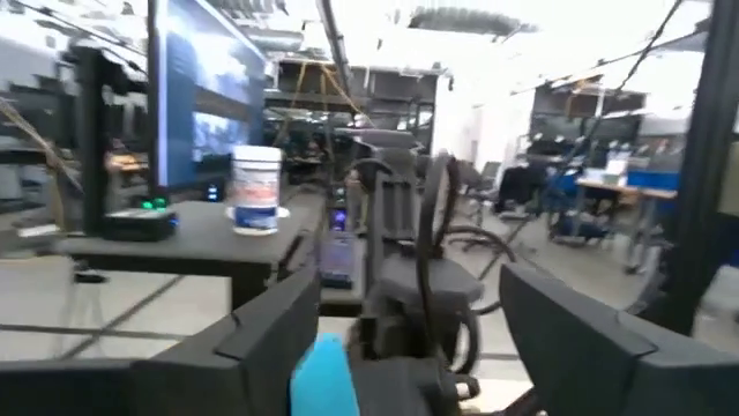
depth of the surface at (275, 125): 533.2cm
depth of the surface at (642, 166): 384.8cm
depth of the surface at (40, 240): 355.6cm
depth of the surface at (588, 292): 327.5cm
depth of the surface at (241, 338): 6.5cm
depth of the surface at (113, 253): 74.1cm
